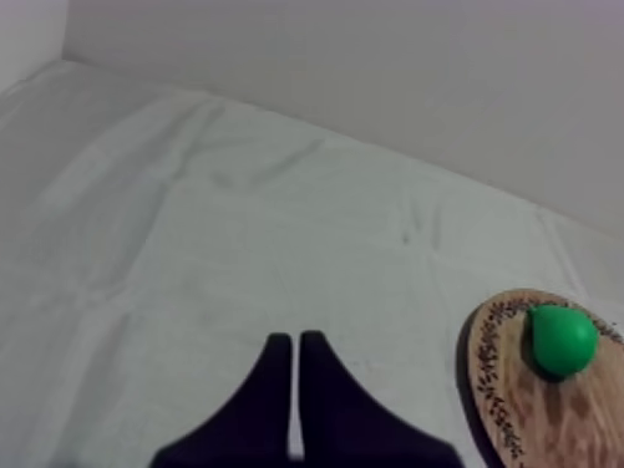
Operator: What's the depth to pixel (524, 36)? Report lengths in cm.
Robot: About 55.2 cm
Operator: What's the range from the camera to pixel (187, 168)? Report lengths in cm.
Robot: About 49.1 cm
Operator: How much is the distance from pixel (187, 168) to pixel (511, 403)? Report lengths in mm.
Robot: About 383 mm
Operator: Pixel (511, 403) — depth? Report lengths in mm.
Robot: About 337 mm
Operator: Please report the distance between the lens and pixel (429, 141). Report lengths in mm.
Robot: About 651 mm
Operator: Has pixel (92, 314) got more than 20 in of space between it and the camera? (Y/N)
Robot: N
